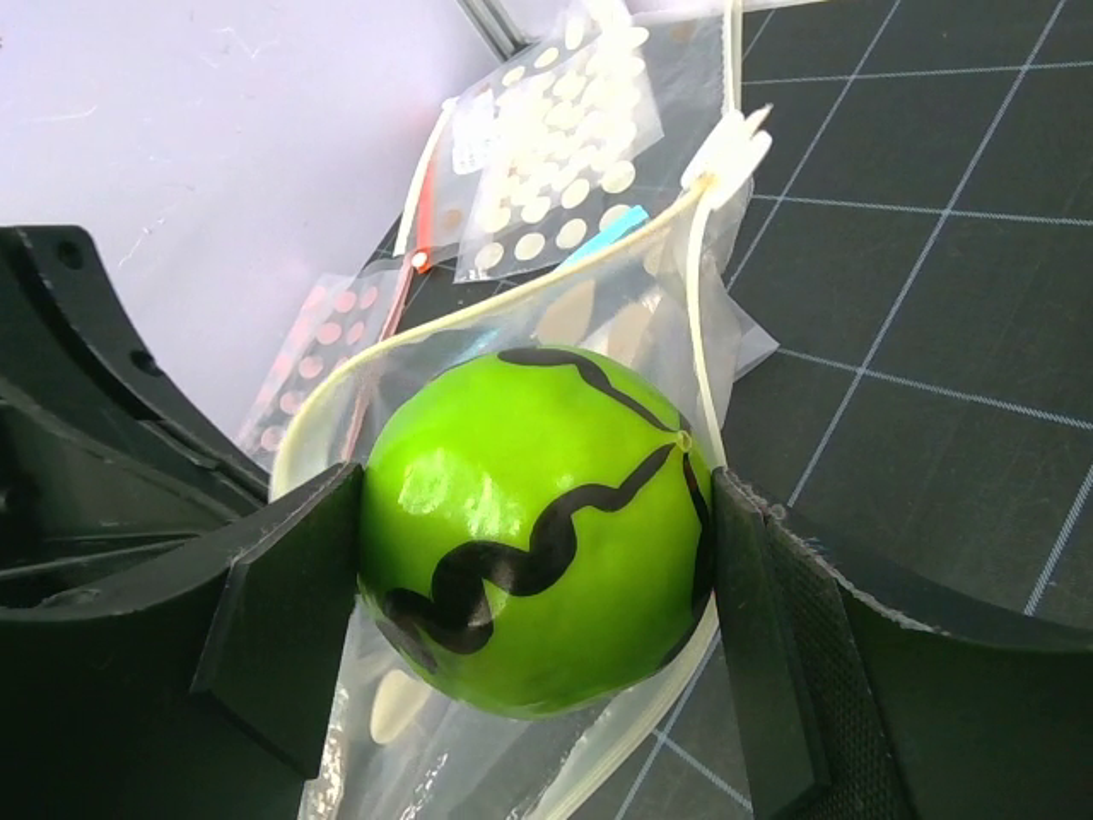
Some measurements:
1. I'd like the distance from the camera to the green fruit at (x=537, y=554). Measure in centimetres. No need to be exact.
I'd say 12 cm.
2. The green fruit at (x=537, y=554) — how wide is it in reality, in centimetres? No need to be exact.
The green fruit at (x=537, y=554): about 7 cm.
